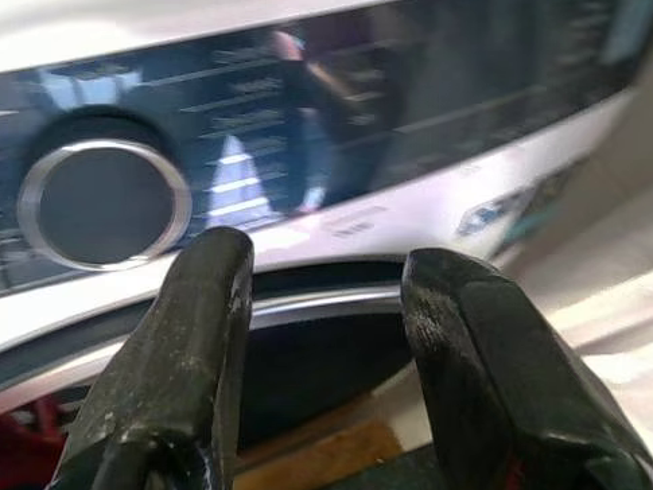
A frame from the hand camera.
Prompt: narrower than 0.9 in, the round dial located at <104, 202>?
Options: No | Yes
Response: No

